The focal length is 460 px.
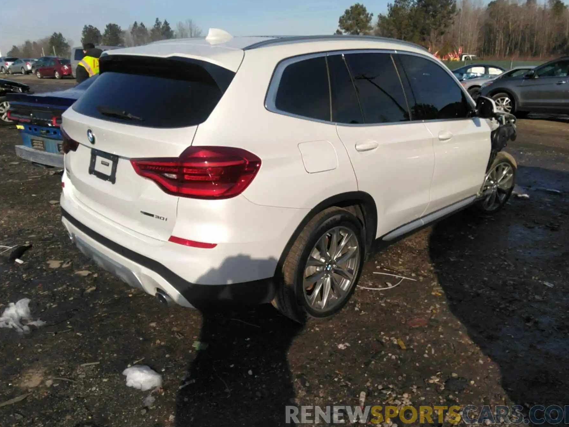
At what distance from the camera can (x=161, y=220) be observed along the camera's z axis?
2.52 metres

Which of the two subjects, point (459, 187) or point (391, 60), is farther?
point (459, 187)

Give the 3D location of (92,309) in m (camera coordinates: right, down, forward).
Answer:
(-1.39, 0.70, 3.38)

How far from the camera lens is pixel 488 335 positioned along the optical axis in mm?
3098

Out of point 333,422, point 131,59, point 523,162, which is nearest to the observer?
point 333,422

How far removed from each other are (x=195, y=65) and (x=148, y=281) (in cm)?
125

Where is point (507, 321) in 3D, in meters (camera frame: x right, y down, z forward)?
(1.59, 0.77, 3.25)

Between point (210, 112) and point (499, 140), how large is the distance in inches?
136

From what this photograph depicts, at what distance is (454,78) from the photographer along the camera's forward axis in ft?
13.9

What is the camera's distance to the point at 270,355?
2903mm

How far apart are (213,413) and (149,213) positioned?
1.13m

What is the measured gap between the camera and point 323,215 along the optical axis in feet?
9.44

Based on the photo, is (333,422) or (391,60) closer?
(333,422)

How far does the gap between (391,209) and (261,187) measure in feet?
4.38

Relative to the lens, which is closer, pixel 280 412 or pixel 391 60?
pixel 280 412

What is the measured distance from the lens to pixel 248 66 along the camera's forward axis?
8.51 feet

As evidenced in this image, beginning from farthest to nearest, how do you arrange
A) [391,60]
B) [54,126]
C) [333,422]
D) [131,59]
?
[54,126]
[391,60]
[131,59]
[333,422]

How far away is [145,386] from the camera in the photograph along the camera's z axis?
2.64m

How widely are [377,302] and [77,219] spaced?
87.2 inches

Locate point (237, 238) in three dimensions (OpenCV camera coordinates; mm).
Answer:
(-249, 133, 2444)

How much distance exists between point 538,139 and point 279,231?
33.0 feet

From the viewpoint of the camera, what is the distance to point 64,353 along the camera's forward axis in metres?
2.91

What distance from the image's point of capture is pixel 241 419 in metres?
2.43
